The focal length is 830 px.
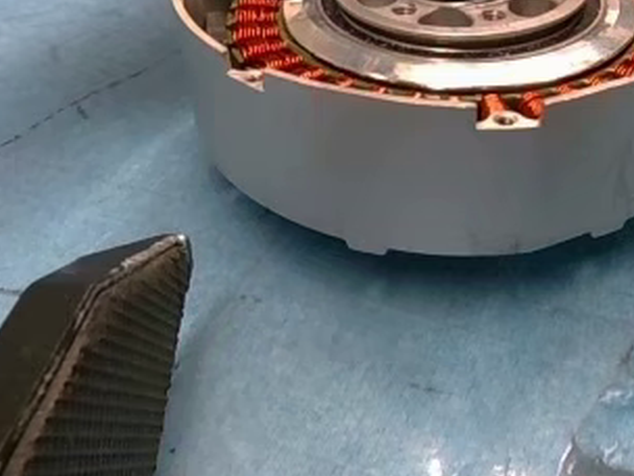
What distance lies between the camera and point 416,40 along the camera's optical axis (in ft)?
0.414

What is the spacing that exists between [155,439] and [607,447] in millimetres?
55

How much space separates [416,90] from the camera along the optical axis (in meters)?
0.118

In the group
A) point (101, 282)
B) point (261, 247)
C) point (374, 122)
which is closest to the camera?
point (101, 282)

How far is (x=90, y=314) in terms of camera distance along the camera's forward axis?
0.077 meters

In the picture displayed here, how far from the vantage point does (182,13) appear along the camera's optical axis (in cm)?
12.5

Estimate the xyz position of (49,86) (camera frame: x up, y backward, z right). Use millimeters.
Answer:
(32, -176, -56)

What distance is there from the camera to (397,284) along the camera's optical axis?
0.125m

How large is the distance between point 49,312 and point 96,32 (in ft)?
0.432

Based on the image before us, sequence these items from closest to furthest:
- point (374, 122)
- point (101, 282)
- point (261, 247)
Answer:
point (101, 282) < point (374, 122) < point (261, 247)

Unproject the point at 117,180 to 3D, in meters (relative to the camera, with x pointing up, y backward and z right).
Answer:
(0.010, -0.150, -0.035)

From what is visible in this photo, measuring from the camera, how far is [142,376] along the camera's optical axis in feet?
0.295

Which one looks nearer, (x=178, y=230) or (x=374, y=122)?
(x=374, y=122)

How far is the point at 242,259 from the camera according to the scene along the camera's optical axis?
0.431 ft

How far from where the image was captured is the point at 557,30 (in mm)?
128

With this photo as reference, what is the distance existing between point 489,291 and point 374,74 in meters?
0.037

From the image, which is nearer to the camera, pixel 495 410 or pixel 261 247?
pixel 495 410

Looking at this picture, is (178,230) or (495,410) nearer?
(495,410)

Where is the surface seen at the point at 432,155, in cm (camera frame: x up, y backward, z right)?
(1.1, -10.5, 1.5)

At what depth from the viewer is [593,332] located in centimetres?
11.4

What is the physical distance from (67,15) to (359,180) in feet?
0.397

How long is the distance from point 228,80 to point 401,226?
0.032 m

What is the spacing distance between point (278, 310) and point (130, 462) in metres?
0.039
